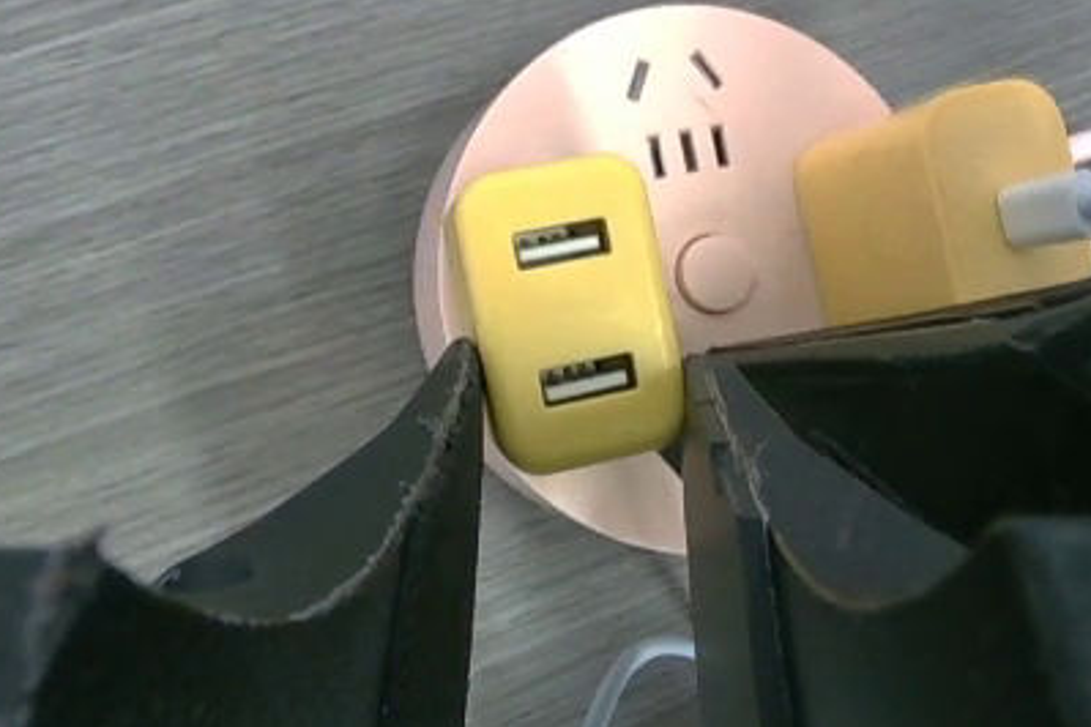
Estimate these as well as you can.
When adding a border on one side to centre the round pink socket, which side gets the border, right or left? Right
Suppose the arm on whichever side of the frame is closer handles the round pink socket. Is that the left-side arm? No
